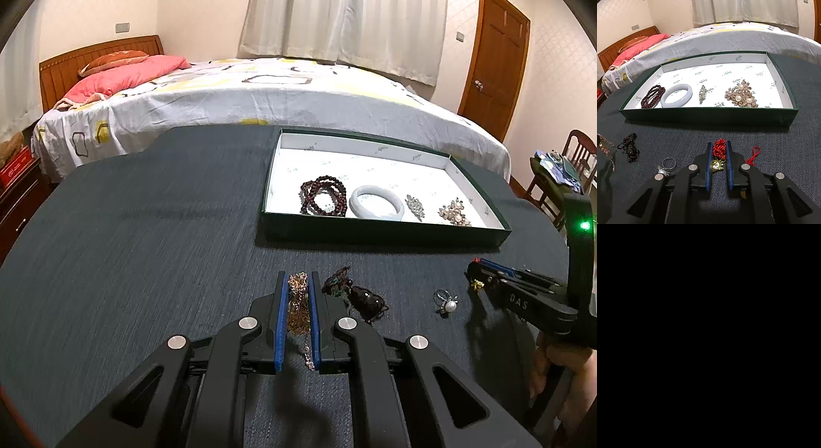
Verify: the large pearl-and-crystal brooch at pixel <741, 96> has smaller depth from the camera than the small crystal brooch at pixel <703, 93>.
Yes.

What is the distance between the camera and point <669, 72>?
Approx. 33.1 cm.

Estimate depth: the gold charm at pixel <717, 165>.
Approx. 11.1 cm.

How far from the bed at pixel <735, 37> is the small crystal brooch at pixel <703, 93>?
Approx. 34.5 cm.

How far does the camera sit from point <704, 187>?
Approx. 6.1 cm.

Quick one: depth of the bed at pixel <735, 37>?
Approx. 37.9 cm.

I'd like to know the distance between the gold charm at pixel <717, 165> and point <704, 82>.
Approx. 17.5 cm.

